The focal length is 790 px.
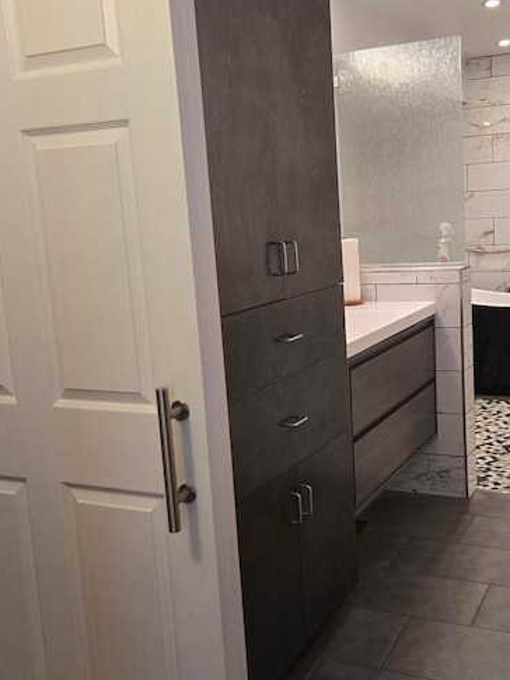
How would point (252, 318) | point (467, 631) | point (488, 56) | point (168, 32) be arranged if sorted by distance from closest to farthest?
1. point (168, 32)
2. point (252, 318)
3. point (467, 631)
4. point (488, 56)

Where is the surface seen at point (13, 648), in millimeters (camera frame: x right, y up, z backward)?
(-567, -728, -1906)

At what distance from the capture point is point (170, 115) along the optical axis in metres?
1.49

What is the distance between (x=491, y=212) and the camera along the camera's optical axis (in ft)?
21.7

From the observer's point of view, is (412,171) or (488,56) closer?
(412,171)

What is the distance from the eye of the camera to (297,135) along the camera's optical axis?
7.67 ft

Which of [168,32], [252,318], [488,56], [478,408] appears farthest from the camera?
[488,56]

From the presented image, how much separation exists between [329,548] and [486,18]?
13.1 ft

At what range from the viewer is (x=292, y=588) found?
7.64 ft

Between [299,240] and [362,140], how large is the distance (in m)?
1.74

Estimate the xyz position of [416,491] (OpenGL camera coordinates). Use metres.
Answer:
(0.81, -0.75, -3.87)

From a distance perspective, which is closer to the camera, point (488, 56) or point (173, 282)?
point (173, 282)

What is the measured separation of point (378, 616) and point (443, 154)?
217 cm

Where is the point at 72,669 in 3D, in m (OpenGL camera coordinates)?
(-0.41, -0.75, -1.83)

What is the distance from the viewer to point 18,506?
6.01ft

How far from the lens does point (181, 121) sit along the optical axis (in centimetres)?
149

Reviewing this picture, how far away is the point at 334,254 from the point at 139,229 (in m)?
1.14

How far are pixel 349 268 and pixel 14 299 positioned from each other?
2280 mm

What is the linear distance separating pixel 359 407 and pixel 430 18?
10.4ft

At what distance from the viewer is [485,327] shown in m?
5.50

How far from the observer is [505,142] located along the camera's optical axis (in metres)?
6.46

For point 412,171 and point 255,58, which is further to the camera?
point 412,171

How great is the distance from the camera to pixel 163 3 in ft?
4.80
